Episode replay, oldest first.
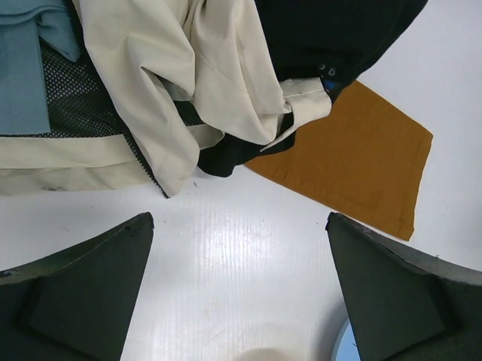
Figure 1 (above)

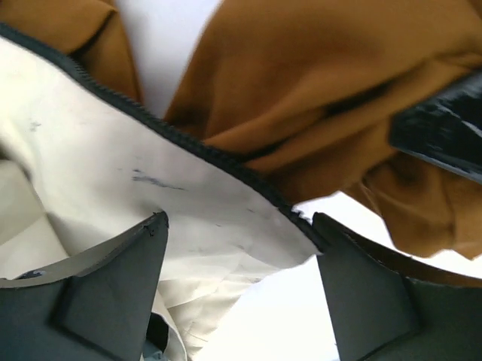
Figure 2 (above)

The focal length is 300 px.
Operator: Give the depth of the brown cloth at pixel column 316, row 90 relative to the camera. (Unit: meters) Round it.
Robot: approximately 0.09 metres
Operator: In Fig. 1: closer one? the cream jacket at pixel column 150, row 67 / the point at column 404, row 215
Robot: the cream jacket at pixel column 150, row 67
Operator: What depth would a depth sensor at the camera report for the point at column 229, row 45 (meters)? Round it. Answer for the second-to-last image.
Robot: approximately 0.18 metres
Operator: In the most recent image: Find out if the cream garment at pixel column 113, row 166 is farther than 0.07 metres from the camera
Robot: yes
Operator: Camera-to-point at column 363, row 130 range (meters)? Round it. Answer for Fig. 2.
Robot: approximately 0.09 metres
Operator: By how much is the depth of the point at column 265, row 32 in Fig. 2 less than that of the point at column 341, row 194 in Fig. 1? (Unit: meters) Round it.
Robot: 0.28 metres
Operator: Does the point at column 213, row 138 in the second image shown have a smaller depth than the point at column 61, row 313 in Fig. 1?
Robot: no
